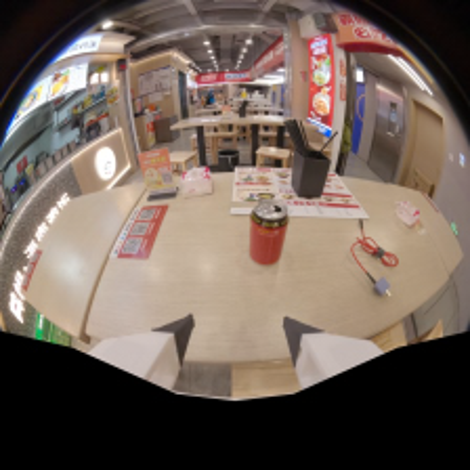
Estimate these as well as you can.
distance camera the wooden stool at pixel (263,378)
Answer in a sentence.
Its depth is about 392 mm.
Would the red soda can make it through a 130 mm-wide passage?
yes
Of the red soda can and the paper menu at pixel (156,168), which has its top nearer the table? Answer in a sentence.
The red soda can is less tall.
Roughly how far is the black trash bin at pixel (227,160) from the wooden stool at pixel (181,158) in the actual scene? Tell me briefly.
557 mm
